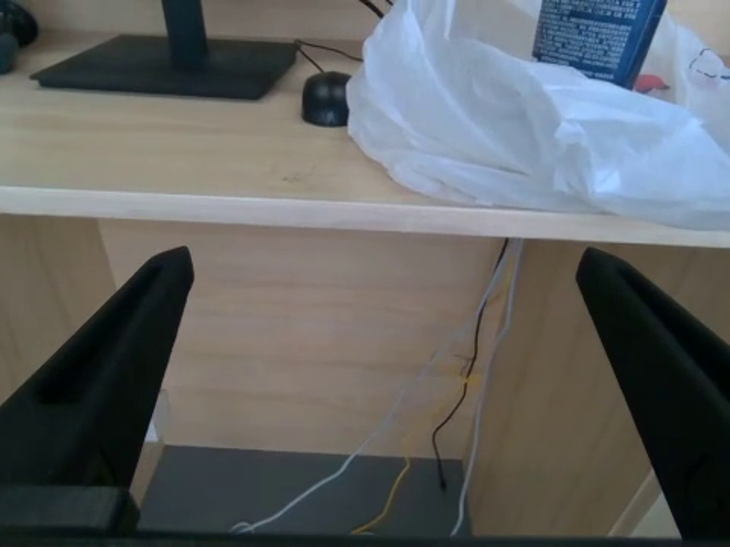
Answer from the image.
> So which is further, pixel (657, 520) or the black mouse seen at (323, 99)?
pixel (657, 520)
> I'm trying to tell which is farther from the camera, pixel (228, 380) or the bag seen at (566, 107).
pixel (228, 380)
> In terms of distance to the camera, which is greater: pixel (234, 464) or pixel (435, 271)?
pixel (234, 464)
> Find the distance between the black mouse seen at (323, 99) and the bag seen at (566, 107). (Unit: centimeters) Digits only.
23.9
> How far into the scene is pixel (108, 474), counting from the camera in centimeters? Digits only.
8.0
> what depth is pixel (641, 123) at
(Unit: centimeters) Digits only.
20.3
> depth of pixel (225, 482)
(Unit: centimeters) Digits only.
105.3
